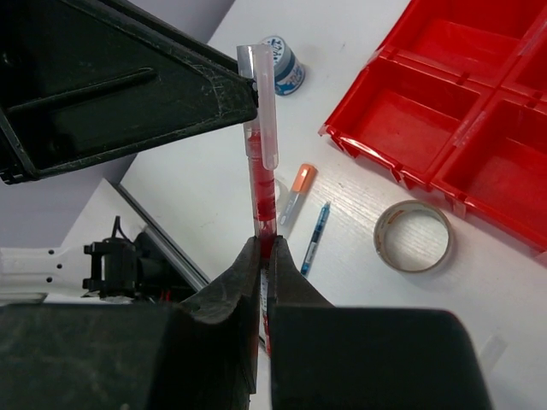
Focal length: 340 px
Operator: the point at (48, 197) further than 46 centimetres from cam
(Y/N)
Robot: Y
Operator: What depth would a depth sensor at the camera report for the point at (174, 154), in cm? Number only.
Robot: 65.7
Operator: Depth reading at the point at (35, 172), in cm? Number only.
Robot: 11.3
